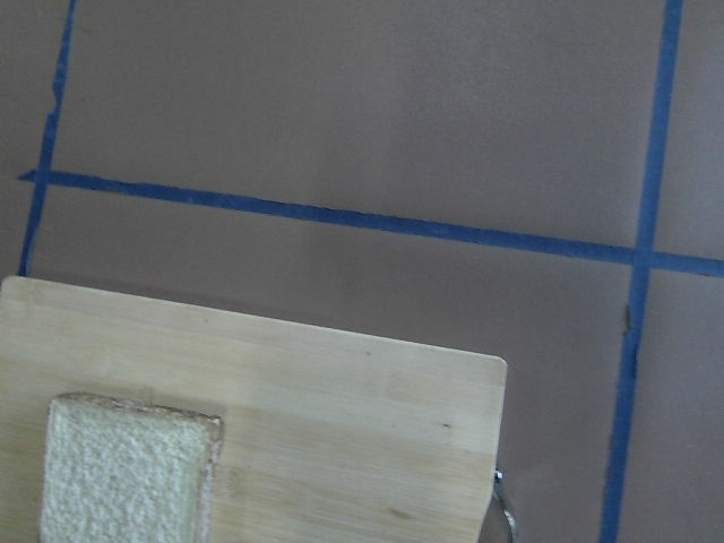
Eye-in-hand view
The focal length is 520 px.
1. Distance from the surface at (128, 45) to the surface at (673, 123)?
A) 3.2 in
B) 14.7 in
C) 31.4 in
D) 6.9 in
B
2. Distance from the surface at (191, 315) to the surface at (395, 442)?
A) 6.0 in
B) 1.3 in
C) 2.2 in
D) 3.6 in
A
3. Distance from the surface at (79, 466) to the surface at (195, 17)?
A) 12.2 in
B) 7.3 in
A
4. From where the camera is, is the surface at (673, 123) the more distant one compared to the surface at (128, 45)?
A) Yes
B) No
B
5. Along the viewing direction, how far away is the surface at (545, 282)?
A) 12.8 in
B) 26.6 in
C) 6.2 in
A
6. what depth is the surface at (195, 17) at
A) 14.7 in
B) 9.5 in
A
